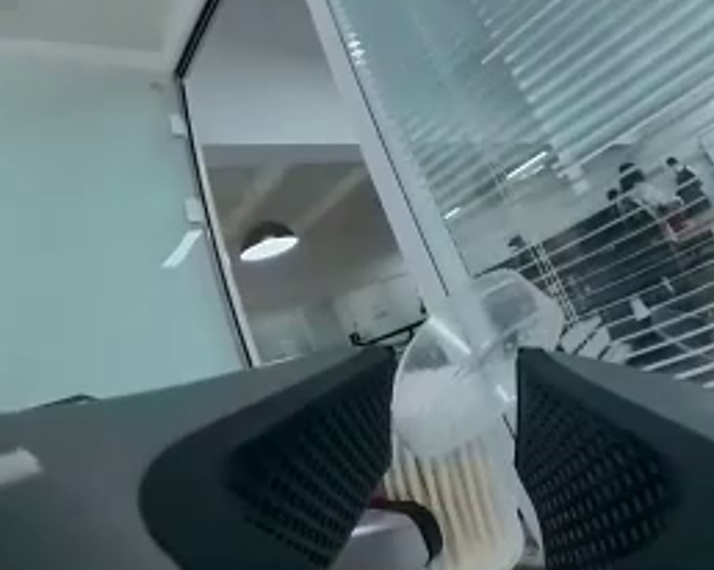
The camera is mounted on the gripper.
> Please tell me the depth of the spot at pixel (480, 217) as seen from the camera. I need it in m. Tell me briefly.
The spot at pixel (480, 217) is at a depth of 0.557 meters.
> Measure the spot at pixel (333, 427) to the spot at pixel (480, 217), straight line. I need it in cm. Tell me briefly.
The spot at pixel (333, 427) and the spot at pixel (480, 217) are 51.2 centimeters apart.
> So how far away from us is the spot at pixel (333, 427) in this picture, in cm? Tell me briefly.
The range from the camera to the spot at pixel (333, 427) is 9.0 centimeters.
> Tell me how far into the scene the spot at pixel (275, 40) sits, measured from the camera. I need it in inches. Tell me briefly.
From where the picture was taken, the spot at pixel (275, 40) is about 62.2 inches away.
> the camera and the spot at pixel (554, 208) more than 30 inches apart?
nope
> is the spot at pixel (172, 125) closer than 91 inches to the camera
yep
